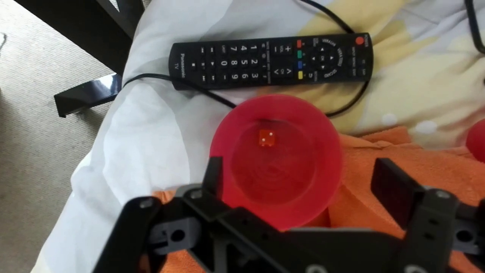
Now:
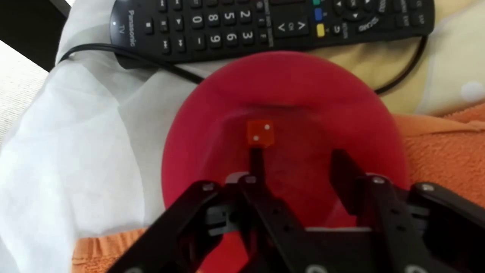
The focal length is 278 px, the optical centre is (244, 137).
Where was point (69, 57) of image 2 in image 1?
[140, 78]
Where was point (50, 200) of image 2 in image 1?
[136, 169]
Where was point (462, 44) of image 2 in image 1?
[390, 86]
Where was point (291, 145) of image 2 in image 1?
[277, 144]
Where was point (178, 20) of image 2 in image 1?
[212, 63]
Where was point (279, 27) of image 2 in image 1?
[275, 71]
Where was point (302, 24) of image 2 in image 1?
[289, 70]
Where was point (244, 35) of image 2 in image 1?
[253, 75]
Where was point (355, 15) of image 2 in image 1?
[323, 66]
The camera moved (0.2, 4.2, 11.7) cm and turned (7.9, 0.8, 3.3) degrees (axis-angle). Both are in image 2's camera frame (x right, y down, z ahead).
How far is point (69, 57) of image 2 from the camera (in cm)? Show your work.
Match in image 1: (140, 78)
Lens distortion: small
Without the rotation = (140, 78) rotated by (-7.9, -0.8, -3.3) degrees = (135, 123)
Parallax in x = 135 − 69 = 66 px
Pixels from centre = 135 − 244 = -109 px
Depth = (focal length × move right − pixels from centre × move ahead) / parallax = (278 × 0.2 − (-109) × 11.7) / 66 = (55.6 − (-1275.3)) / 66 = 1330.9 / 66 = 20.2 cm
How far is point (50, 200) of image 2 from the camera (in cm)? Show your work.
Match in image 1: (136, 169)
Lens distortion: small
Without the rotation = (136, 169) rotated by (-7.9, -0.8, -3.3) degrees = (132, 216)
Parallax in x = 132 − 50 = 82 px
Pixels from centre = 132 − 244 = -112 px
Depth = (focal length × move right − pixels from centre × move ahead) / parallax = (278 × 0.2 − (-112) × 11.7) / 82 = (55.6 − (-1310.4)) / 82 = 1366 / 82 = 16.7 cm
